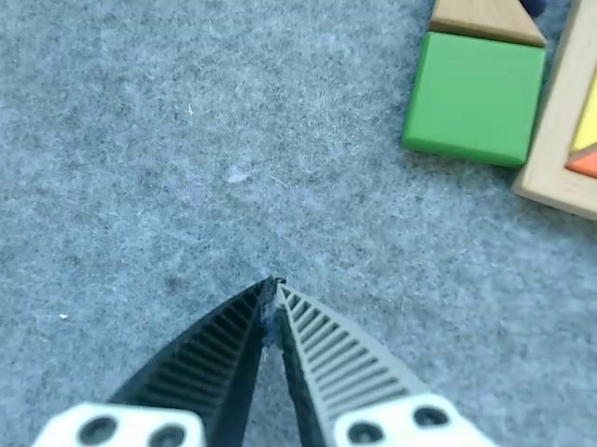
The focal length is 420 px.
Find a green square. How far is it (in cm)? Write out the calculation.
Position in the image: (478, 86)
Endpoints: (414, 87), (535, 109)
Size in pixels = sqrt((535 - 414)^2 + (109 - 87)^2) = 123 px
Physical size ≈ 3.4 cm
Depth = focal length * physical size / size in pixels = 420 * 3.4 / 123 = 11.6 cm
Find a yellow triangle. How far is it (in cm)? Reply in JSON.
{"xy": [583, 134], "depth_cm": 11.6}
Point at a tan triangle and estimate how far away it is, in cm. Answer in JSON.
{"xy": [502, 20], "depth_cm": 12.3}
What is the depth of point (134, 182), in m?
0.141
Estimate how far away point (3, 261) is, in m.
0.144
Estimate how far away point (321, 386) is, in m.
0.083
